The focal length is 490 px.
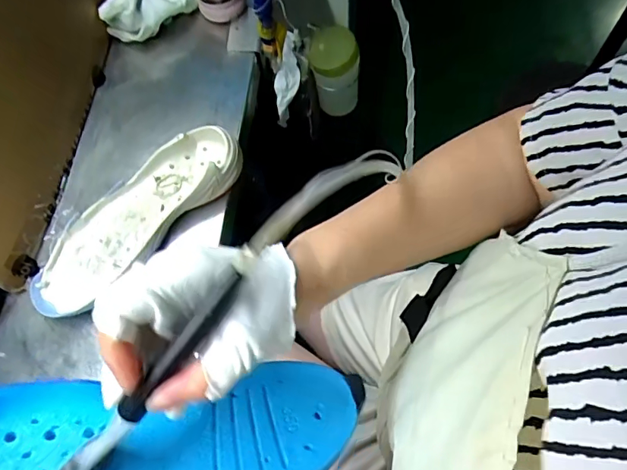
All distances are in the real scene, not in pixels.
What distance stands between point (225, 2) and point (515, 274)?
0.61 metres

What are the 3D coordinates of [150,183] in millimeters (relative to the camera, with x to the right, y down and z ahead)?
(-197, -62, 599)

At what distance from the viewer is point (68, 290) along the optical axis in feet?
1.80

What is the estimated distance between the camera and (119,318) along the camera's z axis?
0.24 meters

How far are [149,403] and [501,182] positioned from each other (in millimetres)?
250

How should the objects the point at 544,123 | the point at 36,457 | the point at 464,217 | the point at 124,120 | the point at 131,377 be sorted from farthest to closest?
the point at 124,120 > the point at 464,217 > the point at 544,123 > the point at 36,457 > the point at 131,377

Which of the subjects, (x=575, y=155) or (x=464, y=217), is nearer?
(x=575, y=155)

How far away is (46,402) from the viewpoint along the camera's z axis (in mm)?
285

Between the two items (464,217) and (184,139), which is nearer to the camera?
(464,217)

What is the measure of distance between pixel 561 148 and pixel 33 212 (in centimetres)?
55.1

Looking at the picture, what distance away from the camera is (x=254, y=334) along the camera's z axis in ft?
0.84

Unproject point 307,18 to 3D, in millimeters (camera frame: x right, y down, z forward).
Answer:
(-15, -492, 1121)

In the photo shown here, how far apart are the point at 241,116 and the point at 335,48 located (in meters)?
0.20

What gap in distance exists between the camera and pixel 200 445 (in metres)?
0.30

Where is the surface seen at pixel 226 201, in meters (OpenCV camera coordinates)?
(-0.111, -0.043, 0.631)

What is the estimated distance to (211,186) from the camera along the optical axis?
1.897ft

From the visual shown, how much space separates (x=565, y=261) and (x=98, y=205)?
51.2cm

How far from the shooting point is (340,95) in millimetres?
794

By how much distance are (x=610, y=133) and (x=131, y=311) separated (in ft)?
0.85

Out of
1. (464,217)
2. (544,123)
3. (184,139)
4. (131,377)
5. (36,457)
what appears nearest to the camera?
(131,377)

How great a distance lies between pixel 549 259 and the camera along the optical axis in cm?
23.8

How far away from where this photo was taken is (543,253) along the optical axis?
9.57 inches

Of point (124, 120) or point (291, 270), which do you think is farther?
point (124, 120)
